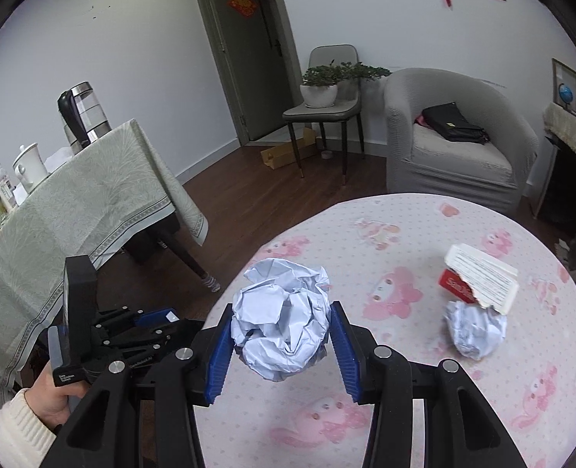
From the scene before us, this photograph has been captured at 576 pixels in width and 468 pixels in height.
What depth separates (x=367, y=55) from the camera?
3.660 ft

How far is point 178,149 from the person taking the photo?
5.910 ft

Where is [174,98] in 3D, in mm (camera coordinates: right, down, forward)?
(-935, -1147, 1591)

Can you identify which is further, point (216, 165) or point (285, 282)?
point (216, 165)

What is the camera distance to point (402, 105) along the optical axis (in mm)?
731

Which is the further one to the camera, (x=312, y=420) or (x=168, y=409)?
(x=312, y=420)

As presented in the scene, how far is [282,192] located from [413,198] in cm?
114.9

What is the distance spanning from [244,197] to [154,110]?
1092 millimetres

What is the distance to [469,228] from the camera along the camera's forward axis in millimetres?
248

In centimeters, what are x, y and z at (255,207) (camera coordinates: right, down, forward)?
(-18.9, -15.2, 135.8)

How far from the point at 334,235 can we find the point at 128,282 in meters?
1.27

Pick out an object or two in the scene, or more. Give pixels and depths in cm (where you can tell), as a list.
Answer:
- plant (322,75): 103.1 cm
- grey armchair (459,157): 72.9 cm
- pale green cloth (71,225)
- kettle (84,112)
- pink cloth (322,452)
- cardboard box (284,151): 177.8 cm

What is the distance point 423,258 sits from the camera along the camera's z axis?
0.765ft

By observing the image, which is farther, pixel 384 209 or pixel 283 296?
pixel 384 209

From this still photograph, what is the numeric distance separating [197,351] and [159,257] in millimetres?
1315

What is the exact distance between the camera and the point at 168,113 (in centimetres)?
160.4

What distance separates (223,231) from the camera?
48.95 inches

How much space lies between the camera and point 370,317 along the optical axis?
0.20 m
